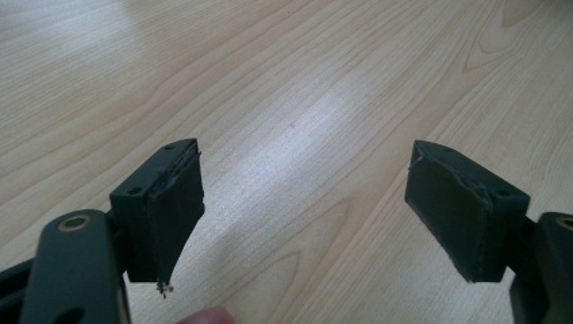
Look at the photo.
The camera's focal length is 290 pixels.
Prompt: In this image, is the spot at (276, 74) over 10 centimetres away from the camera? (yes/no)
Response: Yes.

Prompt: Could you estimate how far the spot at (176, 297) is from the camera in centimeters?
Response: 13.0 centimetres.

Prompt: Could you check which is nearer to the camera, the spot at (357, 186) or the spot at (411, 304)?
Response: The spot at (411, 304).

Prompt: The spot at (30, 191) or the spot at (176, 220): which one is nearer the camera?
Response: The spot at (176, 220).

